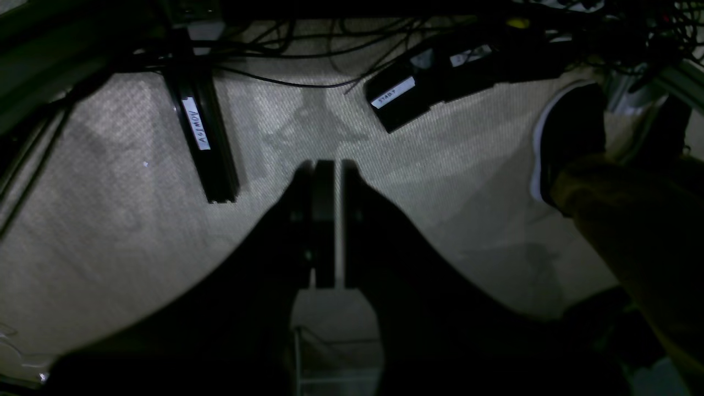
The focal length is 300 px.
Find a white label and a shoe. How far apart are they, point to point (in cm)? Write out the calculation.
White label: at (189, 103), depth ≈ 49.9 cm
Shoe: at (568, 133), depth ≈ 58.1 cm
Gap in the image plane ≈ 69.0 cm
Depth gap = 58.1 - 49.9 = 8.2 cm
Distance = √(gap in the image plane² + depth gap²) = √(69.0² + 8.2²) = 69.5 cm
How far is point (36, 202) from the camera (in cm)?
65.2
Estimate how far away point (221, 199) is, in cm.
62.9
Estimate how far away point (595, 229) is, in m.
0.521
